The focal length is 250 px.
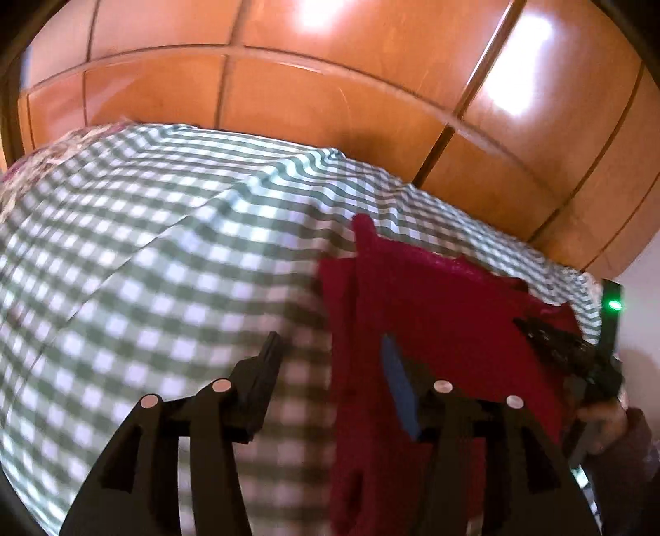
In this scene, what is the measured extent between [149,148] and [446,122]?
0.50 meters

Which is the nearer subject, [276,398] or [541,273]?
[276,398]

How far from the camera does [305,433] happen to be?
0.480ft

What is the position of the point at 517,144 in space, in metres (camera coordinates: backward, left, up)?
(-0.355, -0.380, 0.269)

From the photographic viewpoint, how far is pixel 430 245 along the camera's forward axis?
0.31 m

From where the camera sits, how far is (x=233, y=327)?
0.583 ft

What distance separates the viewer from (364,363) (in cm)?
15.4

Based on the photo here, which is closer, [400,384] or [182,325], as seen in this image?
[400,384]

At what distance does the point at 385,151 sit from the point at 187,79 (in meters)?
0.40

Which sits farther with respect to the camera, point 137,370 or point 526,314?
point 526,314

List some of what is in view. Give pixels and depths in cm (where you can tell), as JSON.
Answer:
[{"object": "garment", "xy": [433, 305], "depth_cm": 21.3}, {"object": "bedcover", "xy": [164, 247], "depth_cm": 17.6}, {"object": "patterned cloth", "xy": [49, 156]}]

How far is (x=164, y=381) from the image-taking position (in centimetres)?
13.5

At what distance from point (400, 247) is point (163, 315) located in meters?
0.21

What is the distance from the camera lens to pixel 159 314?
0.526ft

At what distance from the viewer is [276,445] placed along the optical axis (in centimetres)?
13.5

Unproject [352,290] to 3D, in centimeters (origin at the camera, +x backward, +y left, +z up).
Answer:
(-19.4, -1.8, -1.0)

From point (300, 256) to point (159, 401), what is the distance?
18.1 cm

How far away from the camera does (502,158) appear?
39.0 centimetres
